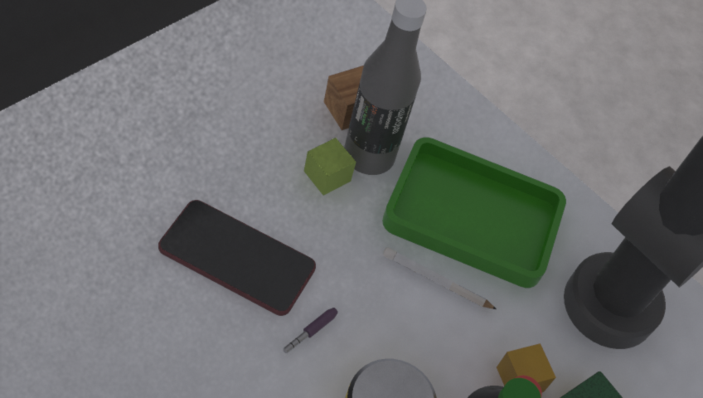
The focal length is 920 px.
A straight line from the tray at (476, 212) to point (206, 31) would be thirty-nine centimetres long.
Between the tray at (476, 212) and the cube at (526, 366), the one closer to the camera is the cube.
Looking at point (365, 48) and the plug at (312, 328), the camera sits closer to the plug at (312, 328).
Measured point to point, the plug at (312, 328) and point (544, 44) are one hundred seventy-four centimetres apart.
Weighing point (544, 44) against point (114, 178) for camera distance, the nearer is point (114, 178).
